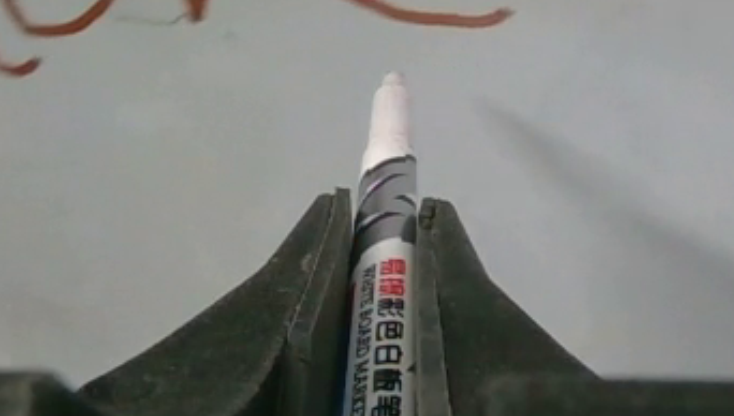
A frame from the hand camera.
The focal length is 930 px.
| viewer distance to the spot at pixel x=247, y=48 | 9 inches. |
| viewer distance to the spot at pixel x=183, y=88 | 9 inches. |
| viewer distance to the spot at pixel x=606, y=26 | 8 inches. |
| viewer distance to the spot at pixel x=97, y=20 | 9 inches. |
